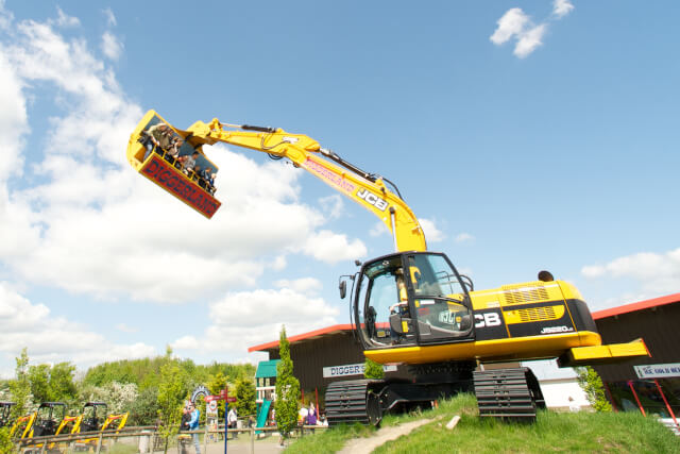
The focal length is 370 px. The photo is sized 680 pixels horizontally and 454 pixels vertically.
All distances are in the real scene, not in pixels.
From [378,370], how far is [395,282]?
12.0 metres

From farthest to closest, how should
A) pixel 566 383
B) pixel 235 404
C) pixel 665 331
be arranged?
pixel 235 404
pixel 566 383
pixel 665 331

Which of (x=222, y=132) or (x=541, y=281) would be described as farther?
(x=222, y=132)

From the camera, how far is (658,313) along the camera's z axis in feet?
52.1

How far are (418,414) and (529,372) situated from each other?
7.88 ft

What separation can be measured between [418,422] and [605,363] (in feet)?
10.9

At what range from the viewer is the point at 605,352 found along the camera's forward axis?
228 inches

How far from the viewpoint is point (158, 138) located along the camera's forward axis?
33.5ft

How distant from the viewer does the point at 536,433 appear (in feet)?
17.5

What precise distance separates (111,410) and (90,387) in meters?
7.39

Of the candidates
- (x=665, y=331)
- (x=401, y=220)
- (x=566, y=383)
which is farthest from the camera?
(x=566, y=383)

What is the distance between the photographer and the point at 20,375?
1227cm

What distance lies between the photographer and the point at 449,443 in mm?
5340

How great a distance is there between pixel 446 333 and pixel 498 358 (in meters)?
1.70

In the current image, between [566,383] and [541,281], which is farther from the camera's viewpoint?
[566,383]

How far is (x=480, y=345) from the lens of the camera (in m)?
6.20

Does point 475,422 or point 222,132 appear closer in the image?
point 475,422

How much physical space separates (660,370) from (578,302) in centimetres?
1408

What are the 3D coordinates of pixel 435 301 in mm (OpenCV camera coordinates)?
(1683, 1316, 6504)

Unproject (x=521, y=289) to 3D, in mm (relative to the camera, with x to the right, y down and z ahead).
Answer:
(3163, 1095, 6418)

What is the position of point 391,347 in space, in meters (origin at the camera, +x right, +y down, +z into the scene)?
(0.93, 2.16, 6.62)

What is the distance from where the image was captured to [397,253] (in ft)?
23.2

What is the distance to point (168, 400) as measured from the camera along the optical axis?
40.4ft
